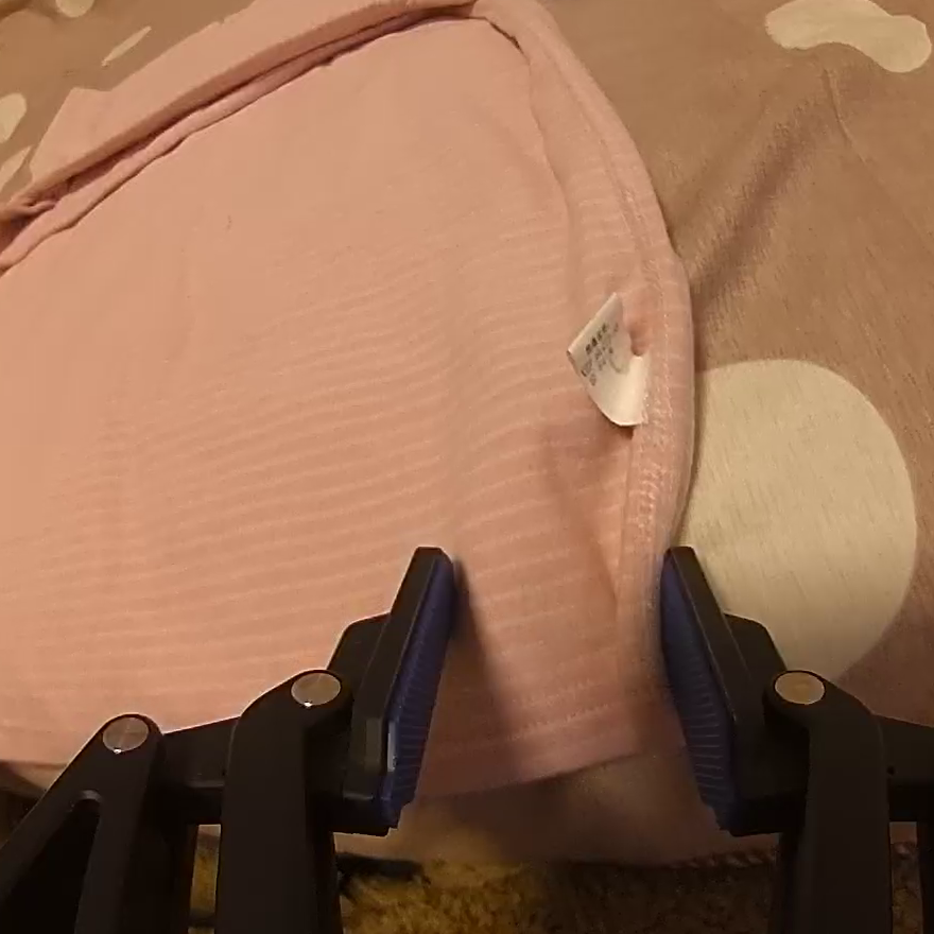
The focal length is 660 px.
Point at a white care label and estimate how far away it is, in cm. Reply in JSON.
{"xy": [613, 362], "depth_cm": 12.9}
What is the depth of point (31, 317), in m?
0.241
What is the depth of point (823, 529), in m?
0.116
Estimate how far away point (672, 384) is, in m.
0.126
